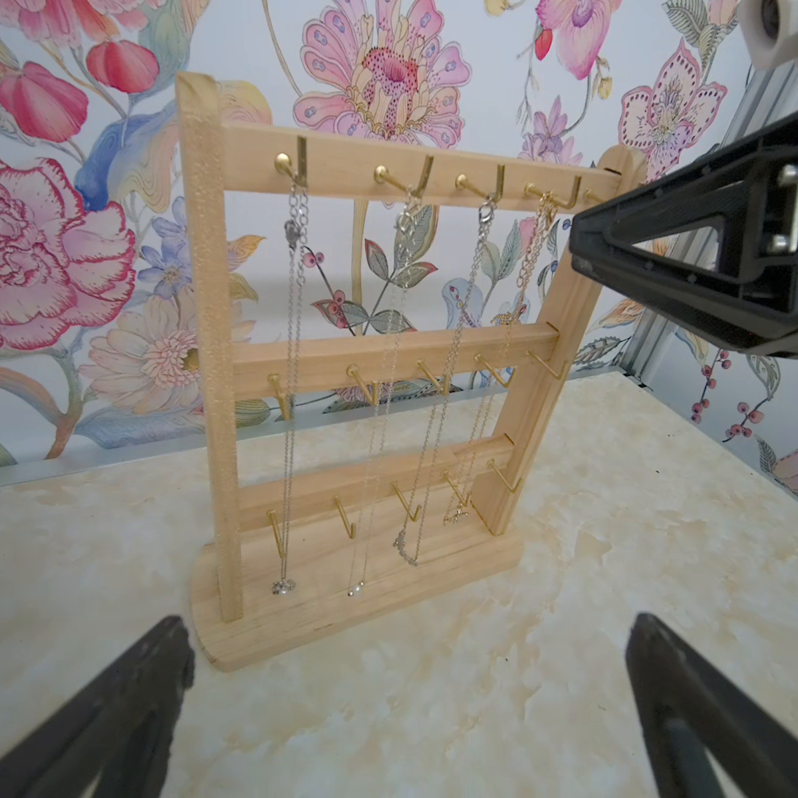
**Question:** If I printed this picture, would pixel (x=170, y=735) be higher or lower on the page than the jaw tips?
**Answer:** Lower.

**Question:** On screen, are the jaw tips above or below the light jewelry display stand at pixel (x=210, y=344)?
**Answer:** Below.

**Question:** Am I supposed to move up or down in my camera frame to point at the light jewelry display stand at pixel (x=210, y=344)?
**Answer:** Up.

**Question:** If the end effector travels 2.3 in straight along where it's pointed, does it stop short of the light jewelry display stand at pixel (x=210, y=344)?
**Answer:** Yes.

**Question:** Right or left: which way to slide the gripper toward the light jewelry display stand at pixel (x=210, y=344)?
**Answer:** Left.

